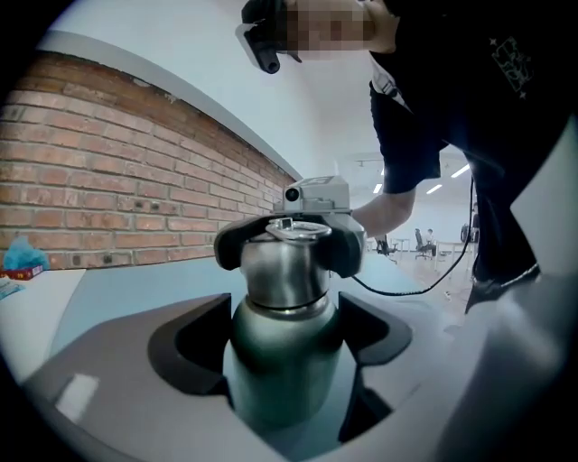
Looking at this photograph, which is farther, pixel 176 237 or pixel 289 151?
pixel 289 151

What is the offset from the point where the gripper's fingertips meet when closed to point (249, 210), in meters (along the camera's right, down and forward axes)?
(-0.248, -0.183, 0.675)

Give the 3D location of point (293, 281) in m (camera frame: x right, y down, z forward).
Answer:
(0.002, 0.027, 0.073)

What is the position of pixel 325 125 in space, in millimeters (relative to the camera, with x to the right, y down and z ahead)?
(555, -1684, 1798)

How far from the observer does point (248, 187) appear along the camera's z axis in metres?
0.760

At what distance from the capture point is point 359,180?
4.163 meters

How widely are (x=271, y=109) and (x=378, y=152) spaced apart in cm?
159.2

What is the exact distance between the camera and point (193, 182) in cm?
46.8

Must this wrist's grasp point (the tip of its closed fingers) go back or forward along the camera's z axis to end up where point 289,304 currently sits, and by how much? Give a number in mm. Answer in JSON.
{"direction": "back", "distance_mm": 40}

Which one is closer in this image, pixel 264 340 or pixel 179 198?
pixel 264 340

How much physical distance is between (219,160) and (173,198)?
0.933ft

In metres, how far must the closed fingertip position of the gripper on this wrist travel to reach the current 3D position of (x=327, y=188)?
0.129

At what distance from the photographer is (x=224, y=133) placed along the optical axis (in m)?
0.555

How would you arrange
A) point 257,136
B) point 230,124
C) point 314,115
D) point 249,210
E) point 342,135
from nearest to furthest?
point 230,124 → point 257,136 → point 249,210 → point 314,115 → point 342,135

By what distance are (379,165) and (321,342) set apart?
13.911ft

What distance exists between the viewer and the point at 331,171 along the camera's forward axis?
175.8 cm

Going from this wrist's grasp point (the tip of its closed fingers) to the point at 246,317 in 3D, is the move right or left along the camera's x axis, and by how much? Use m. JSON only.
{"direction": "left", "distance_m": 0.035}

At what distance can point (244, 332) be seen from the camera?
2.81 inches

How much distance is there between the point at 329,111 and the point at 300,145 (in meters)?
1.497

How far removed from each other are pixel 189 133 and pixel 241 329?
68.5 centimetres

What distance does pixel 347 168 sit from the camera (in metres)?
3.471

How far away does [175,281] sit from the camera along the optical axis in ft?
0.960

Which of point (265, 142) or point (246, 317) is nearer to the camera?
point (246, 317)

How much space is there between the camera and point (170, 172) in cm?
37.6

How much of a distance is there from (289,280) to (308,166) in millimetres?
1417

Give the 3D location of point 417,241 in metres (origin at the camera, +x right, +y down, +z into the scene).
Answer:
(2.988, 0.210, 2.521)

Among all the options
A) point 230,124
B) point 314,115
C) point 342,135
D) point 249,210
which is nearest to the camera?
point 230,124
